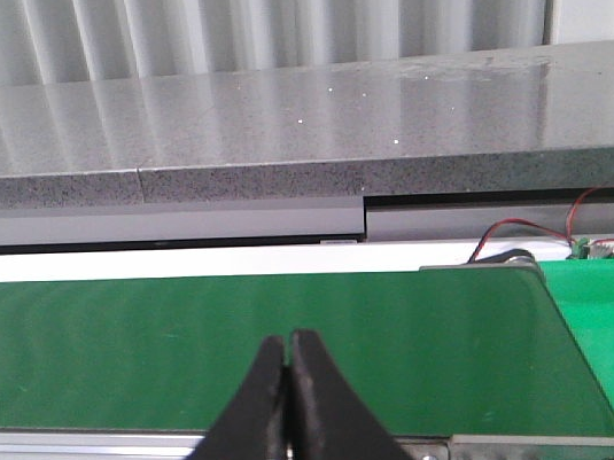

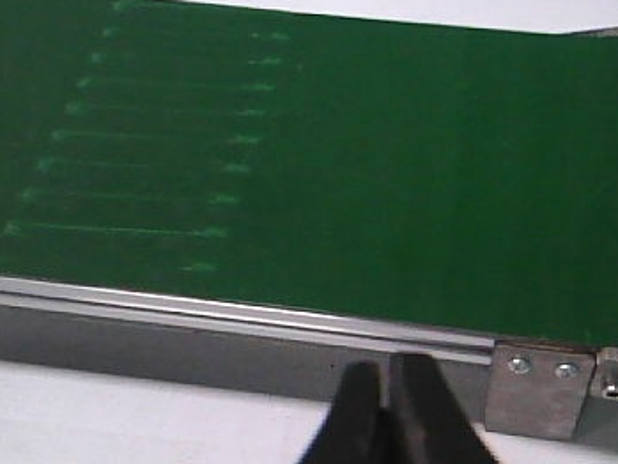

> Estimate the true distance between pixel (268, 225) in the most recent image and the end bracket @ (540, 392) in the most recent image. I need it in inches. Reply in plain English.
Around 4.4 in, point to point.
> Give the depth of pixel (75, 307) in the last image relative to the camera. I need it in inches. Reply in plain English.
12.5 in or so.
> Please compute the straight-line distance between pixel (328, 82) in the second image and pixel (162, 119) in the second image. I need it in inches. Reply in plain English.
Around 2.7 in.
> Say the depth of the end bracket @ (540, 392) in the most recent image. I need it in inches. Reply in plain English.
That's 11.8 in.
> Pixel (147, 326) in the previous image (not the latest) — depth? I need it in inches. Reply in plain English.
14.0 in or so.
